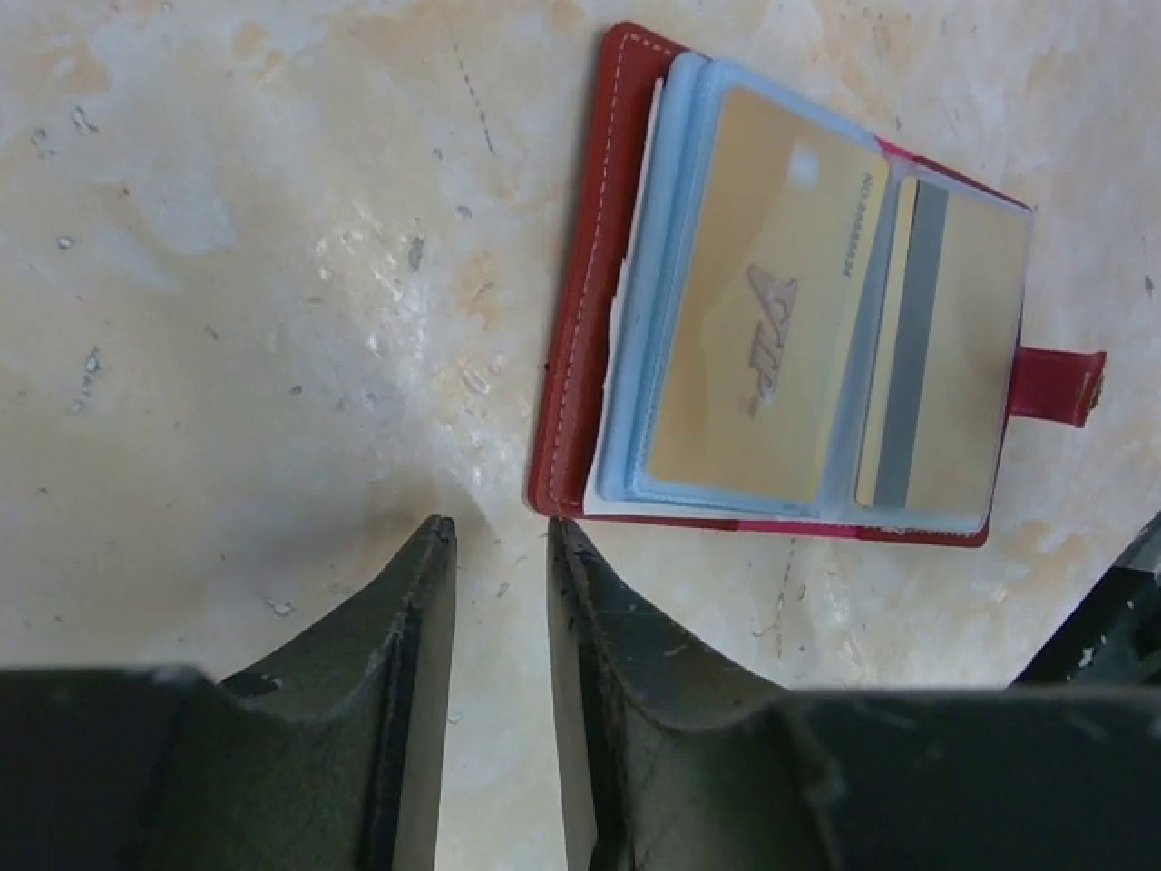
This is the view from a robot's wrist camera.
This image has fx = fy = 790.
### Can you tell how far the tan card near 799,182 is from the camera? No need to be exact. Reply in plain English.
By my estimate, the tan card near 799,182 is 178 millimetres from the camera.

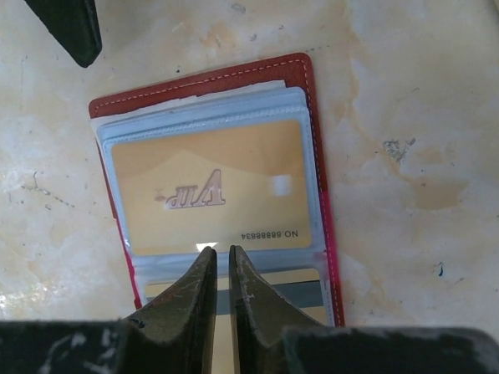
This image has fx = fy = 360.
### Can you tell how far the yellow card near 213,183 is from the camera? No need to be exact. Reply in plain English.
By my estimate, the yellow card near 213,183 is 157 millimetres from the camera.

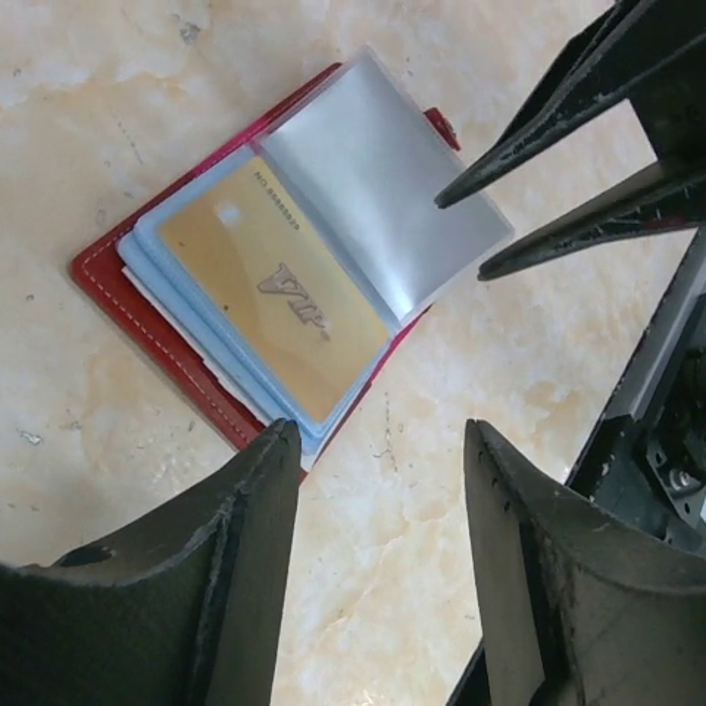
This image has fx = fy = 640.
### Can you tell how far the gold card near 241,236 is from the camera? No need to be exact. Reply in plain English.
By my estimate, the gold card near 241,236 is 218 millimetres from the camera.

